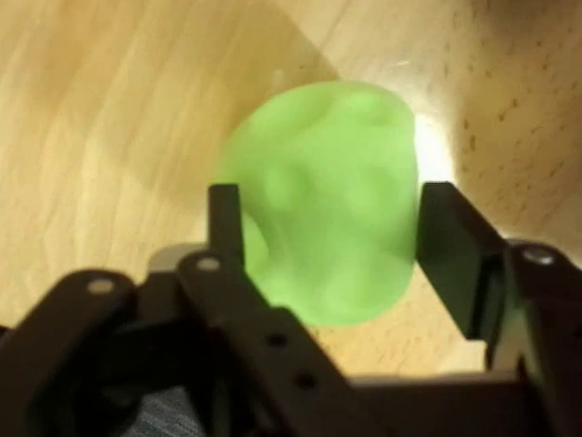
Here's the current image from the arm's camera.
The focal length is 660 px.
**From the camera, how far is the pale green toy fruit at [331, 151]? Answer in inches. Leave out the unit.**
6.0

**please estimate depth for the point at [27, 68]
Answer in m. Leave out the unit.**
0.177

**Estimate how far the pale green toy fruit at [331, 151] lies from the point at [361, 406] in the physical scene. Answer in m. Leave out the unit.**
0.082

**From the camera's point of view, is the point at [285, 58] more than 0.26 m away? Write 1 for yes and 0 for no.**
0

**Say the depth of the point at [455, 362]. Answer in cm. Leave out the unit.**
26.7

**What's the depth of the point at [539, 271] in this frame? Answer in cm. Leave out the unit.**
12.2

